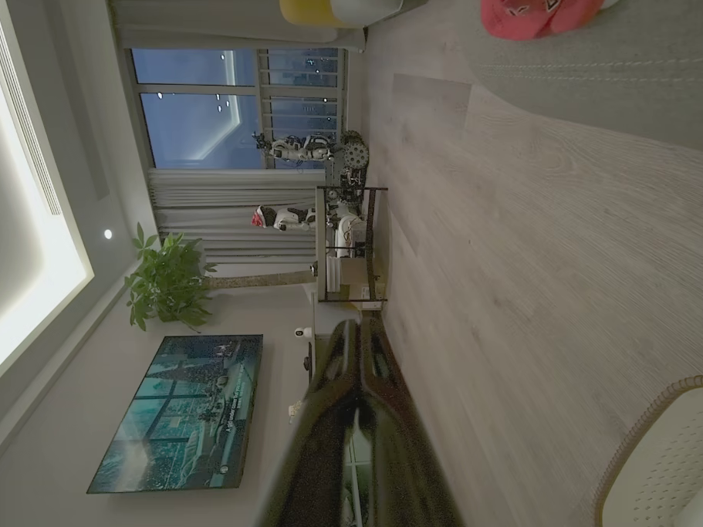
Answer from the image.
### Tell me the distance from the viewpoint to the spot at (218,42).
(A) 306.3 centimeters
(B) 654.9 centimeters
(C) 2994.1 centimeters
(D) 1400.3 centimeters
(A) 306.3 centimeters

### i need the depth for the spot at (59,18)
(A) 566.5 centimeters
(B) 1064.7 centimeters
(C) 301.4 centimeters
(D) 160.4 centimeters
(C) 301.4 centimeters

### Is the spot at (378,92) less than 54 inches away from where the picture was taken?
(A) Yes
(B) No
(B) No

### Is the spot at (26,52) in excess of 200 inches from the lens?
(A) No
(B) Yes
(A) No

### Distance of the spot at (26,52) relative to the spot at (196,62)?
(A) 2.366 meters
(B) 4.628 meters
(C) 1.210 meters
(C) 1.210 meters

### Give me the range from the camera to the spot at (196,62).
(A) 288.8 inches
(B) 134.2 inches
(B) 134.2 inches

